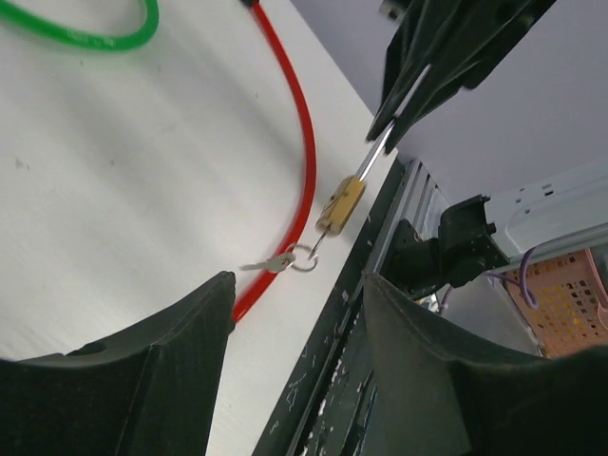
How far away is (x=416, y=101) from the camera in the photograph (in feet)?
0.610

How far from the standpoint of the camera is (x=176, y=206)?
32.0 cm

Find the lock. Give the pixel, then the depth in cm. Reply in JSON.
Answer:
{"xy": [340, 204], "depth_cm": 17.4}

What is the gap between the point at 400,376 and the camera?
9.5 centimetres

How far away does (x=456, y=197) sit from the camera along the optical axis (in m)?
0.779

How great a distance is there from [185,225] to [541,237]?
0.371m

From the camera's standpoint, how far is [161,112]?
1.132ft

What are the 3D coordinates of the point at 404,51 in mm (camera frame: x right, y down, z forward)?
(55, -102, 206)

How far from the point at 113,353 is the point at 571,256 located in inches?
35.44

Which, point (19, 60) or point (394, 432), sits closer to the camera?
point (394, 432)

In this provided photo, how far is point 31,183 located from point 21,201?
0.050 ft

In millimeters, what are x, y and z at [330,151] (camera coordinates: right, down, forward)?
(34, -117, 530)

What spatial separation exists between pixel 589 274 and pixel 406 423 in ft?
2.711

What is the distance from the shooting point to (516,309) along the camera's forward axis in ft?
2.705

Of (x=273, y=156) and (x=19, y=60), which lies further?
(x=273, y=156)

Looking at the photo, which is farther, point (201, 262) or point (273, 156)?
point (273, 156)

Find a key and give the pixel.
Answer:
(274,262)

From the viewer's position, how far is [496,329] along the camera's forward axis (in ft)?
2.316

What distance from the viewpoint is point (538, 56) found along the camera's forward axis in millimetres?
584
